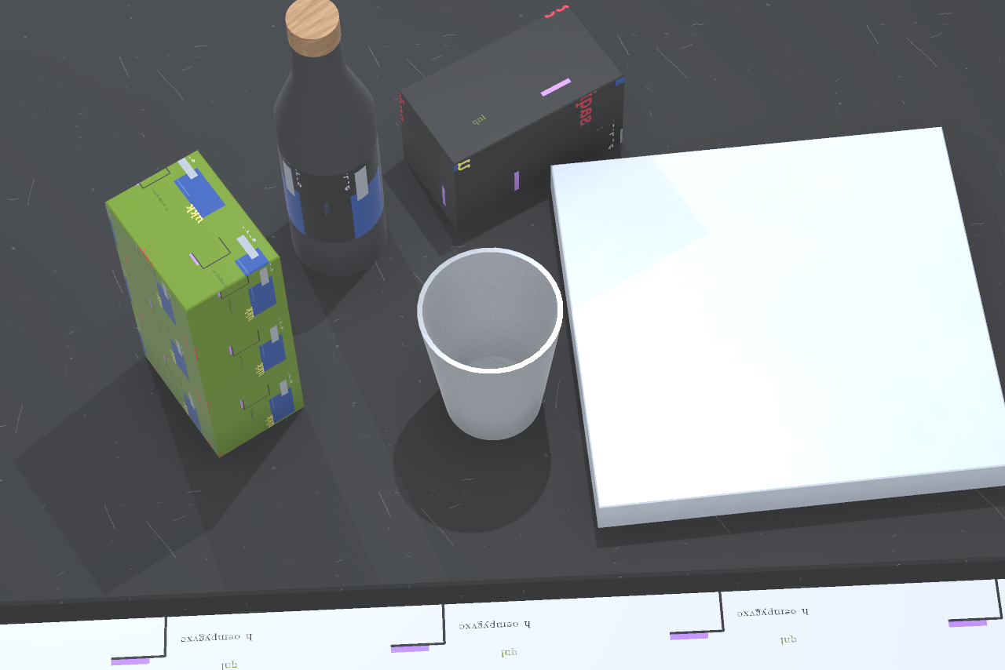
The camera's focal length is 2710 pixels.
Q: Where along the depth axis is the box at column 208, row 302, counting from the camera? In feet, please. Answer in JSON.
A: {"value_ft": 4.9}
Q: How far is the cup at column 491, row 332 to the surface at column 244, row 301? In feet, please. Answer in JSON.
A: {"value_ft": 0.6}
Q: Along the viewing direction, how far away is the cup at column 491, row 332? In feet, please. Answer in JSON.
A: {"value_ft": 5.4}
Q: Please report the distance between the lens and the bottle at column 328, row 149. In feet, please. Answer in JSON.
A: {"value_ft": 5.2}
Q: The surface at column 901, row 461 from the box at column 208, row 302, distance? In feet, please. Answer in JSON.
A: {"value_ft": 1.4}
Q: If I drew a straight line from the bottle at column 328, row 149 to the surface at column 999, row 589, how long would it be? In feet, please. Answer in JSON.
A: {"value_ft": 3.7}
